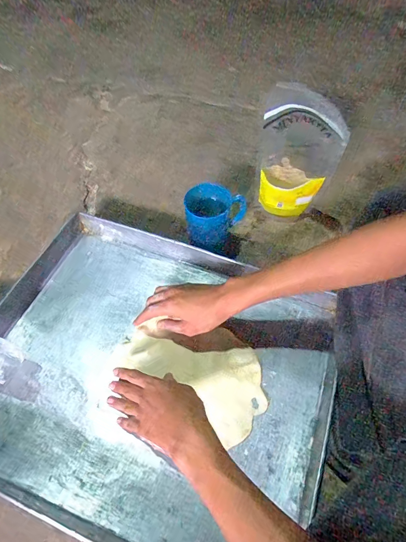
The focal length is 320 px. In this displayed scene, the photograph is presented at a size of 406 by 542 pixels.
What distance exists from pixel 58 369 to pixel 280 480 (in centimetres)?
35.5

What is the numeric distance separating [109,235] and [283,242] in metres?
0.34

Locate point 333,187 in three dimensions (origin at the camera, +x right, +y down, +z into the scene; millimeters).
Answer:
(253, -162, 629)

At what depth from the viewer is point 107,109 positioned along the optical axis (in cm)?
85.3

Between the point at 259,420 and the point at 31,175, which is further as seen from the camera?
the point at 31,175

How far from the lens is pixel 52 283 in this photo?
1.885 ft

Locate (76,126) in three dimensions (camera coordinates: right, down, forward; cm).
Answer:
(-31.8, -36.5, 81.6)

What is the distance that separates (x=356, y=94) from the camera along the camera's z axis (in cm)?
40.9

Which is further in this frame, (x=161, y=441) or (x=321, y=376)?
(x=321, y=376)

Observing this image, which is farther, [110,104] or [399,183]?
[110,104]

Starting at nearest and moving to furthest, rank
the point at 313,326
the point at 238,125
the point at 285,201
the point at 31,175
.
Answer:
1. the point at 313,326
2. the point at 285,201
3. the point at 31,175
4. the point at 238,125

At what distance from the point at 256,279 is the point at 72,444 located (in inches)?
13.40

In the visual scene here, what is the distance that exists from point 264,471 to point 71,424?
275mm

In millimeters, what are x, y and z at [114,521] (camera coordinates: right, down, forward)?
(-109, 309, 400)

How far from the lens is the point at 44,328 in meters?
0.53

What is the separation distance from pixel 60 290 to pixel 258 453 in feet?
1.35

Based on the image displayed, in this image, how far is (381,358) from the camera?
1.393 ft

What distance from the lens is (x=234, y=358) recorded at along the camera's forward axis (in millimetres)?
511

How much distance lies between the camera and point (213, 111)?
856 mm

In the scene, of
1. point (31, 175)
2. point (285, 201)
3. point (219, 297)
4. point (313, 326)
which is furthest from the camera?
point (31, 175)

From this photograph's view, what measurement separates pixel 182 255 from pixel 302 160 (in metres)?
0.28

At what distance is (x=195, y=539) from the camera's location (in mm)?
392

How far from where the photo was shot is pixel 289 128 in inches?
21.39
